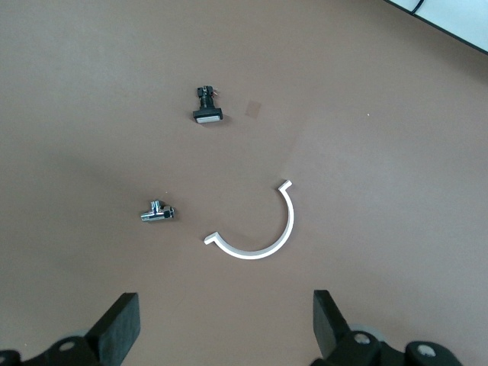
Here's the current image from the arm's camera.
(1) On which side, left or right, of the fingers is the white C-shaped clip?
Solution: left
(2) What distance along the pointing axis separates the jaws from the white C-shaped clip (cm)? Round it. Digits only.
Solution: 38
